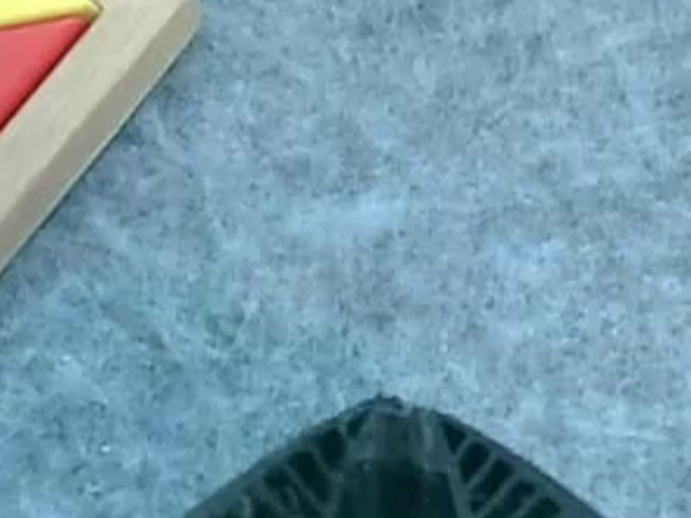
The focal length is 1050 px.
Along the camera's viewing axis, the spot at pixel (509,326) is 15 cm out.
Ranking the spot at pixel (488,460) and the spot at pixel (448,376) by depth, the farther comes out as the spot at pixel (448,376).
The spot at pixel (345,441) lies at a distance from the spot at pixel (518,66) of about 7 cm.
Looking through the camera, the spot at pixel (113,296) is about 16 cm away.
